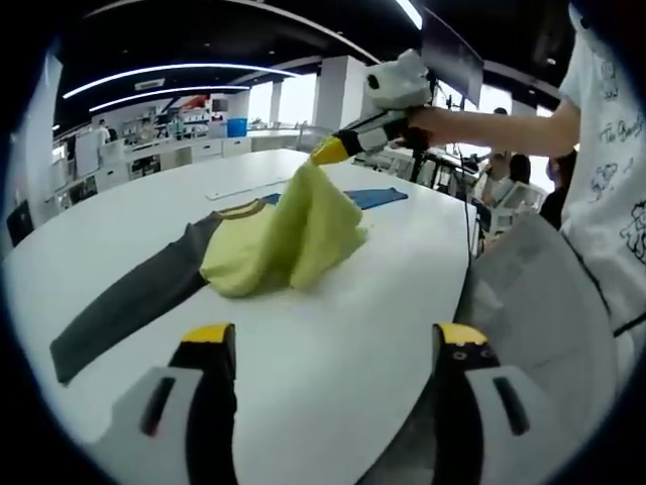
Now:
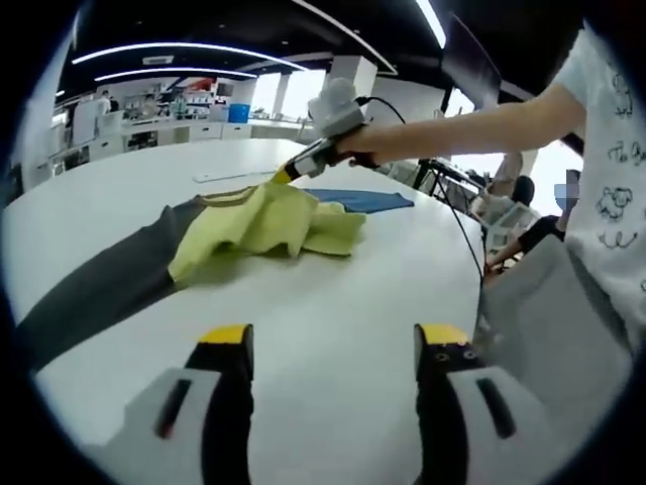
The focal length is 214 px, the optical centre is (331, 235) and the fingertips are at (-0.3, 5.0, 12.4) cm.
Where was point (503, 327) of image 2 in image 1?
[488, 306]
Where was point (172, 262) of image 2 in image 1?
[197, 273]
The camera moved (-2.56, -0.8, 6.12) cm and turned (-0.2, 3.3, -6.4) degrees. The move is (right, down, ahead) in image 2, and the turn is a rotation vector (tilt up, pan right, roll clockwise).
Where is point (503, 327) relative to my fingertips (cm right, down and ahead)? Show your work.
Same point in image 1: (488, 306)
Lens distortion: too large to triangulate
Estimated depth ≈ 19.7 cm
Right of the camera ≈ 23.1 cm
Down from the camera ≈ 12.4 cm
Offset = (right, down, depth) − fingertips = (23.1, 12.4, 19.7) − (-0.3, 5.0, 12.4) = (23.4, 7.4, 7.3) cm
Would the fingertips close on that exact spot? no
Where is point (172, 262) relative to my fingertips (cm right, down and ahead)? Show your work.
Same point in image 1: (197, 273)
Lens distortion: too large to triangulate
Estimated depth ≈ 19.1 cm
Right of the camera ≈ -18.1 cm
Down from the camera ≈ 3.0 cm
Offset = (right, down, depth) − fingertips = (-18.1, 3.0, 19.1) − (-0.3, 5.0, 12.4) = (-17.8, -2.0, 6.7) cm
Would the fingertips close on that exact spot? no
